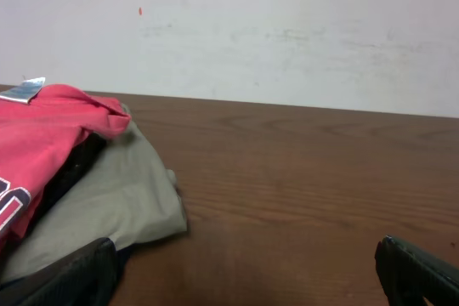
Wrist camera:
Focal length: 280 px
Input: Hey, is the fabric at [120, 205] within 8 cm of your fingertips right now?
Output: no
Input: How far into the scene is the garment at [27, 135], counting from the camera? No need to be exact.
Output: around 21 cm
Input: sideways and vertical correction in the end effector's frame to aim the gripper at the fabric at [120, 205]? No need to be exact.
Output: left 11 cm, then down 7 cm
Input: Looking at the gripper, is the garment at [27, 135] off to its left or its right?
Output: left
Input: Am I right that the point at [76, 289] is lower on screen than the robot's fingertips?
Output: yes
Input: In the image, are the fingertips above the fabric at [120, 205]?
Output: no
